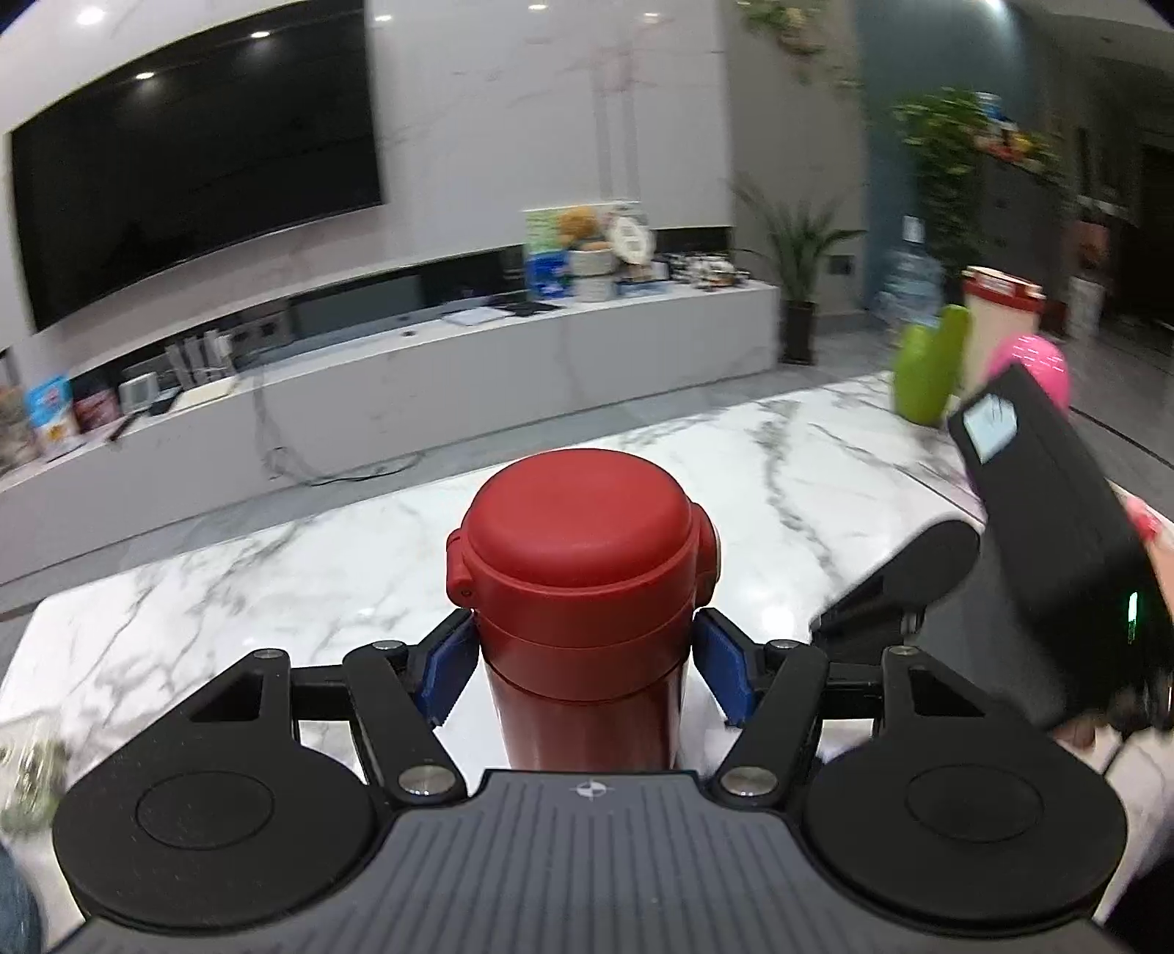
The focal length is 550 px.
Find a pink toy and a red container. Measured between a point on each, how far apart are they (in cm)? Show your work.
Pink toy: at (1033, 352), depth ≈ 32.8 cm
Red container: at (585, 561), depth ≈ 10.8 cm
Difference in the image plane ≈ 38.6 cm
Depth difference = 32.8 - 10.8 = 22.0 cm
Distance = sqrt(difference in the image plane^2 + depth difference^2) = sqrt(38.6^2 + 22.0^2) = 44.4 cm
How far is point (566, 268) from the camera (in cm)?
153.3
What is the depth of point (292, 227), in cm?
121.3
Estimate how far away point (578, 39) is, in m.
1.226
